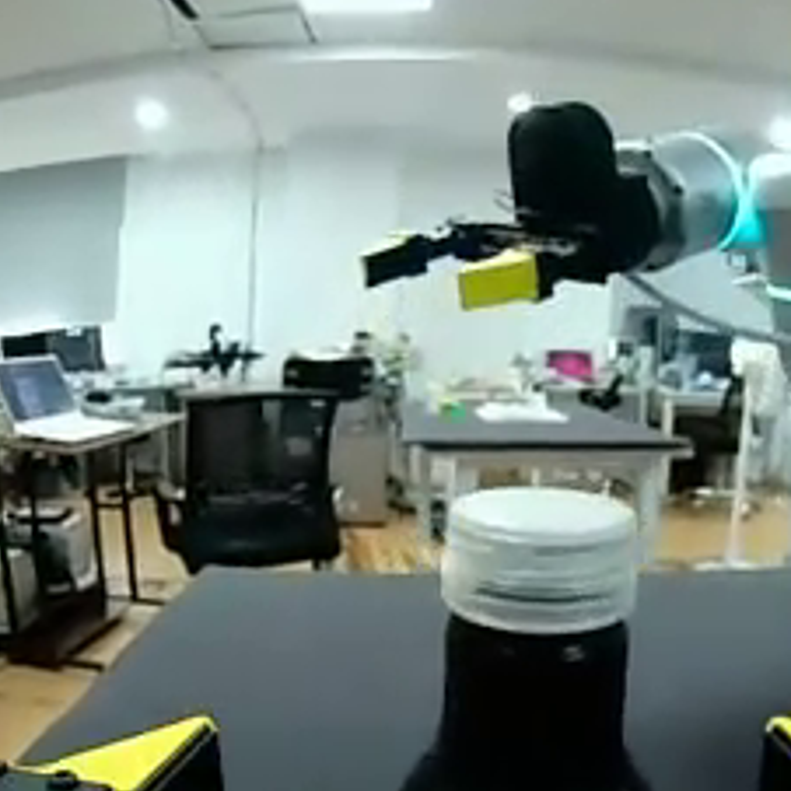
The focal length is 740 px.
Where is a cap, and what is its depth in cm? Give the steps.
Location: (540, 561)
Opposite edges: (442, 560), (635, 560)
Size in the image = 635 - 442 = 193 px
Actual size ≈ 3.9 cm
Depth = focal length * actual size / size in the image = 740 * 3.9 / 193 = 15.0 cm
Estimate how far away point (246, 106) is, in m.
3.646
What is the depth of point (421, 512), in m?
3.850
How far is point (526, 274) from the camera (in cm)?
36.9
